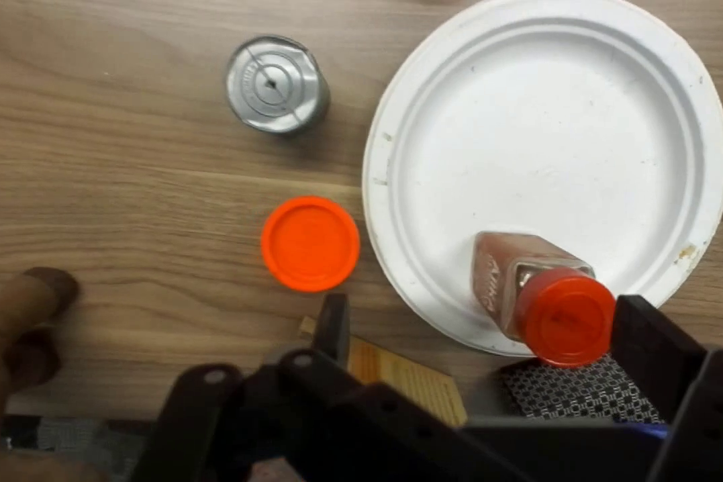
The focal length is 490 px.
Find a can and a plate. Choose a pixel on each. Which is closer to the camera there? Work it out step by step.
Can: at (278, 94), depth ≈ 23.1 cm
Plate: at (550, 130), depth ≈ 30.5 cm
Depths: 23.1 < 30.5
Closer: can
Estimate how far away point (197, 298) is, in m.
0.316
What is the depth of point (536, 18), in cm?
27.3
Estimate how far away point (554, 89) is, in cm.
29.9
